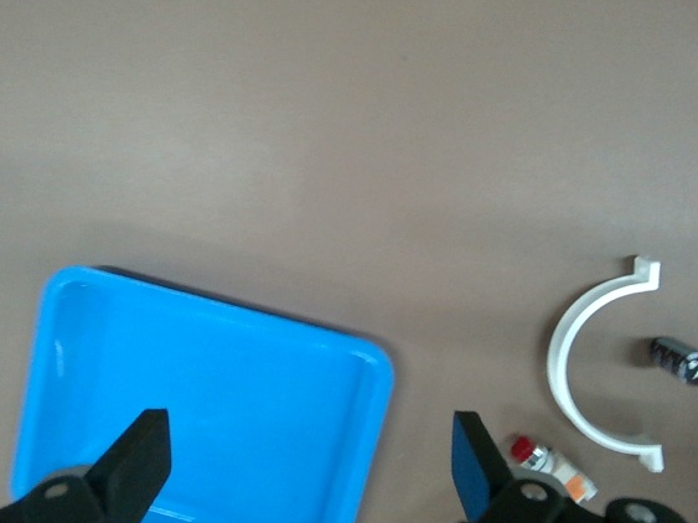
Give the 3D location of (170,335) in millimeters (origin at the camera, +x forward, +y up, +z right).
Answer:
(467, -72, -175)

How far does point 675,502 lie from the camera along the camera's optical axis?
18.72 inches

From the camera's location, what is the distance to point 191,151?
1.464 feet

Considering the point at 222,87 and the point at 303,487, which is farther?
the point at 303,487

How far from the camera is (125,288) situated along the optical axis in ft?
1.433

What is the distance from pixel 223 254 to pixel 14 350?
9.46 inches

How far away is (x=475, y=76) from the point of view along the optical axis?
0.429 meters

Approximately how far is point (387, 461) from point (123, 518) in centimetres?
39.4

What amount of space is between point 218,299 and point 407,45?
0.293 meters

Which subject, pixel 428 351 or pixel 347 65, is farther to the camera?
pixel 428 351

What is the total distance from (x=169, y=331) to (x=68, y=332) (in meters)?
0.097

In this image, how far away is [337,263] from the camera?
1.493 ft

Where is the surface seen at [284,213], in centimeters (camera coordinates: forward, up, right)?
(45.1, 4.5, -6.1)

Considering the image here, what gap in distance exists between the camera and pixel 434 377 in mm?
466

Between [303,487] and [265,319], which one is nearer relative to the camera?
[265,319]

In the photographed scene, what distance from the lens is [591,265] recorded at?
0.447 meters

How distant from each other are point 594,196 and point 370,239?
208mm

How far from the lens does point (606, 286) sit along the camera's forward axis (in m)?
0.439

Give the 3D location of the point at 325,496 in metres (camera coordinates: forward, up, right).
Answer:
(0.483, -0.236, -0.024)

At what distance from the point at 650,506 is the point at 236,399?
42.3cm

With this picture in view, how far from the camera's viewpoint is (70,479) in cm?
10.9
